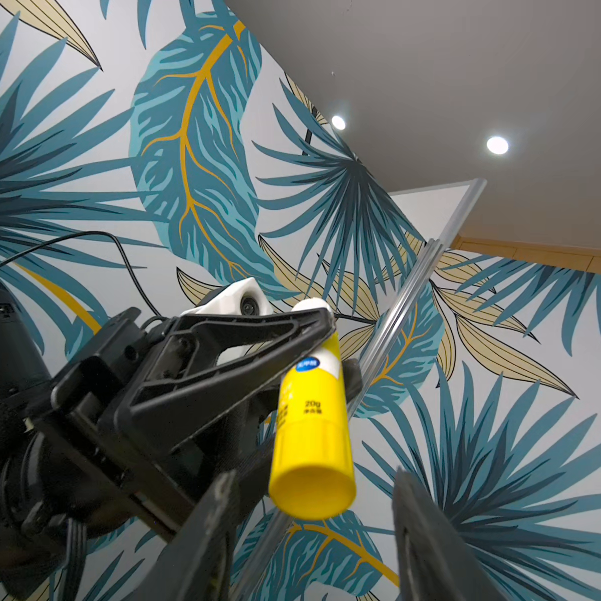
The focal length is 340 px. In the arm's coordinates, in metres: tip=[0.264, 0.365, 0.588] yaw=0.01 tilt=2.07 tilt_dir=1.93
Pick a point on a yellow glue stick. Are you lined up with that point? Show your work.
Yellow glue stick: at (313, 470)
Going straight down, the gripper lands at: (316, 487)
Error right in the image ~ -0.003 m
Error up in the image ~ -0.004 m
Image right, in the arm's axes = (cos(yaw), sin(yaw)) = (cos(0.01), sin(0.01)) = (1.000, 0.010)
Image up, in the arm's axes = (-sin(yaw), cos(yaw)) = (-0.010, 1.000)
Move = error right * image right + error up * image up = -0.003 * (1.000, 0.010) + (-0.004) * (-0.010, 1.000) = (-0.003, -0.004) m
New position = tip + move = (0.264, 0.365) + (-0.003, -0.004) = (0.261, 0.361) m
Distance to move = sqrt((-0.003)**2 + (-0.004)**2) = 0.005 m
Lined up (within 0.02 m)? 0.005 < 0.02, so yes
